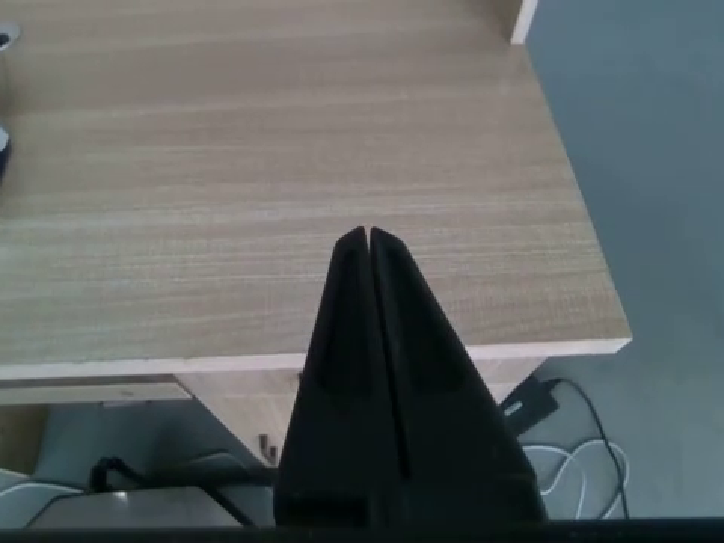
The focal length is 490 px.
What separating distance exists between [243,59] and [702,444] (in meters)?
1.16

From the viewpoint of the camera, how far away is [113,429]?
1.01m

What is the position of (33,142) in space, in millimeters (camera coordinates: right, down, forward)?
(-317, -125, 454)

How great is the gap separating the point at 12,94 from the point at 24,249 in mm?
214

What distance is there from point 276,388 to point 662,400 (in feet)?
3.26

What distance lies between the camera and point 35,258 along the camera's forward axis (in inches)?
15.21

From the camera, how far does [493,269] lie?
1.309 ft

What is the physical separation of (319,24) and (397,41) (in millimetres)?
93

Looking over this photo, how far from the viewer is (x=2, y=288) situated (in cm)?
37.1

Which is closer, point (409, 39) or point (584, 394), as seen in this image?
point (409, 39)

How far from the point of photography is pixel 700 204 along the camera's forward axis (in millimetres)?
1399

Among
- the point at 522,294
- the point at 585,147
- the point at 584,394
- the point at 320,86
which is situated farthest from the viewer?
the point at 585,147

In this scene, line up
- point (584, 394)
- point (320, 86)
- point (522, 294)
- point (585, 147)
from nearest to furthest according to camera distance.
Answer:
point (522, 294) < point (320, 86) < point (584, 394) < point (585, 147)

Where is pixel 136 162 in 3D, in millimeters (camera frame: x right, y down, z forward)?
(-208, -101, 442)

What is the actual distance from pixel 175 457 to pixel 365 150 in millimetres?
815

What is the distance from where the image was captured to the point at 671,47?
175.1 cm

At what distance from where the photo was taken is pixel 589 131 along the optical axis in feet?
5.02

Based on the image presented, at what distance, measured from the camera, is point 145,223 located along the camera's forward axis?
1.335ft

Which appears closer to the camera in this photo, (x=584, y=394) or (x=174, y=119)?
(x=174, y=119)

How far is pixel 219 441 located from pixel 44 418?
15.18 inches

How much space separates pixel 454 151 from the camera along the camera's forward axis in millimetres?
459

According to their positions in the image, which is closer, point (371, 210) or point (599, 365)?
point (371, 210)

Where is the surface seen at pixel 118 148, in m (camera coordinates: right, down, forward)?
(-0.230, -0.116, 0.451)
